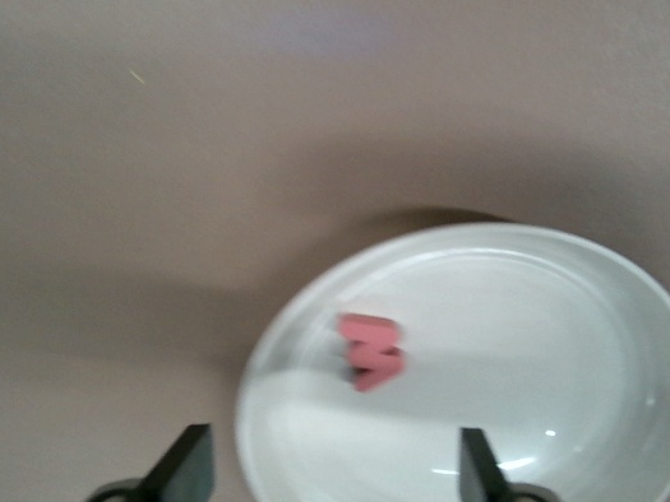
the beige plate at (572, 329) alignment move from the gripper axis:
9.8 centimeters to the right / 2.6 centimeters up
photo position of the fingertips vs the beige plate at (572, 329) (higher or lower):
lower
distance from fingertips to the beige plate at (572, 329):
11.4 centimeters
